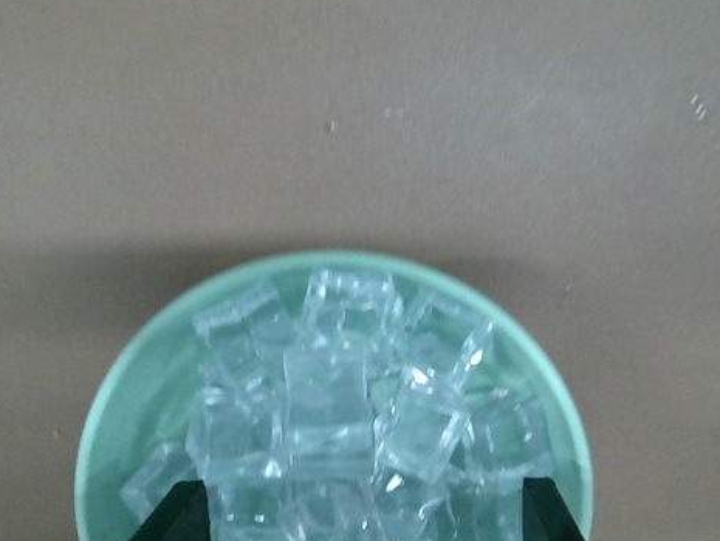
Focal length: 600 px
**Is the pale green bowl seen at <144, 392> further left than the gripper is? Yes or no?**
Yes

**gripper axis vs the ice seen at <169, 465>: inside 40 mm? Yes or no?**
No

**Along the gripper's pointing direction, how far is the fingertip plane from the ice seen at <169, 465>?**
0.5 cm

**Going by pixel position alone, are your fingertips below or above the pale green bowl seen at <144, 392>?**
Below

